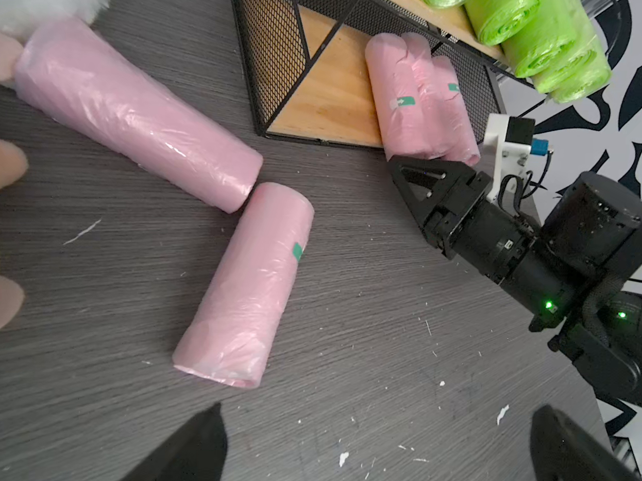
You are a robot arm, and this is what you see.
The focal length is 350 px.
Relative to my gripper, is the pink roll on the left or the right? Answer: Easy: left.
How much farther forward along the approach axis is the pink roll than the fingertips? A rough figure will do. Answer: Estimated 130 mm.
